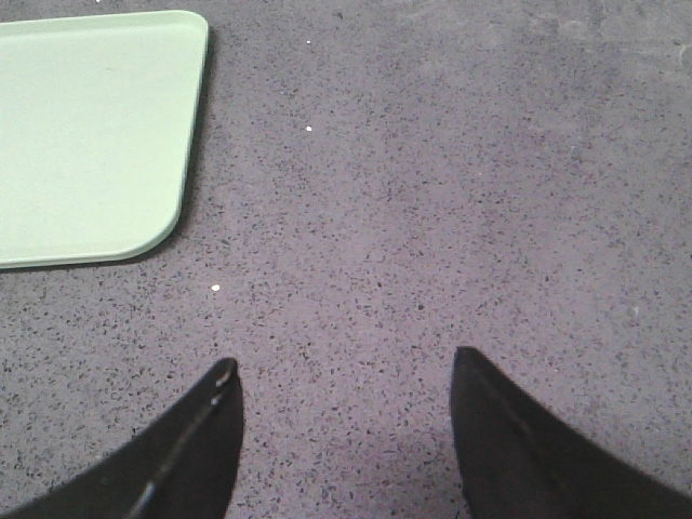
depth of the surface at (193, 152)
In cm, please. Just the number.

38.0

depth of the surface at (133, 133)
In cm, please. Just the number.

39.1

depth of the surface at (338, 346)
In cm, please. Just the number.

28.4

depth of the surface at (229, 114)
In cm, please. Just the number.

40.4

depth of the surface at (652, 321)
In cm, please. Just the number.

28.4

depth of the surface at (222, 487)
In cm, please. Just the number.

9.5

